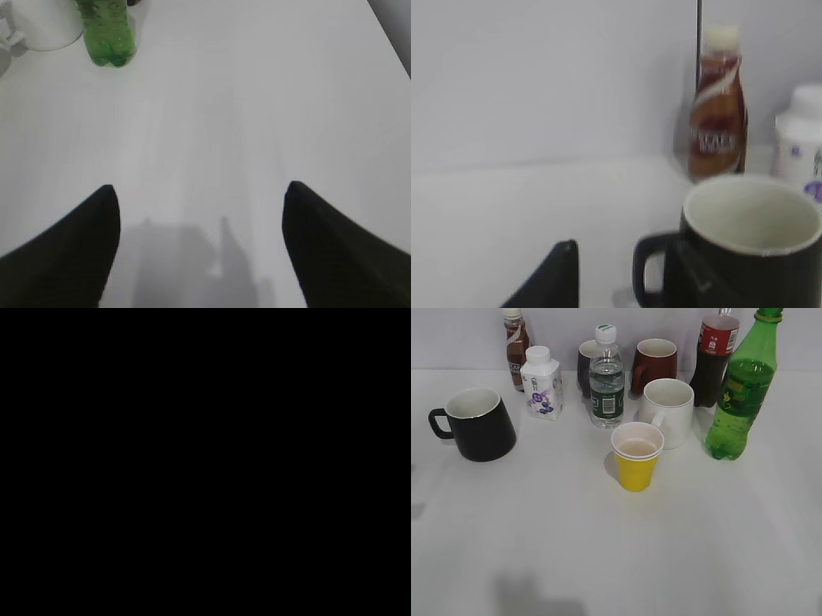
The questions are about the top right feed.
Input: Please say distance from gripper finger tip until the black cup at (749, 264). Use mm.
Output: Something like 130 millimetres.
